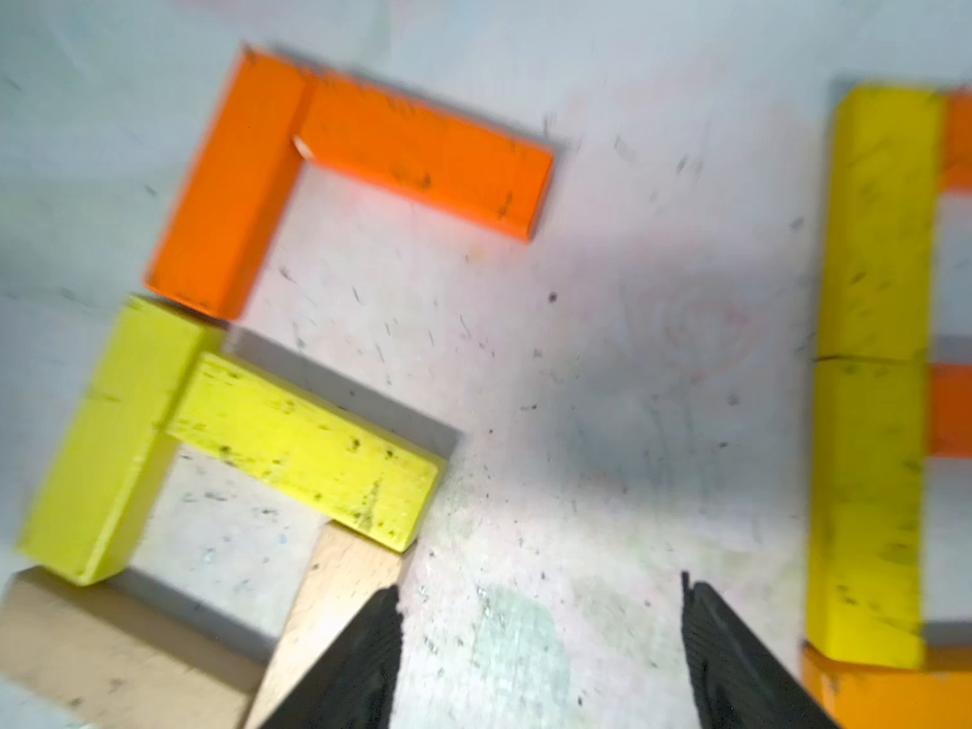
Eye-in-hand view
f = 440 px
The arm's lateral step to align the jaws with the upright tan block at (336,592) is 2.6 in to the left.
Along the gripper's pointing direction, the upright tan block at (336,592) lies ahead of the fingertips by 1.3 in.
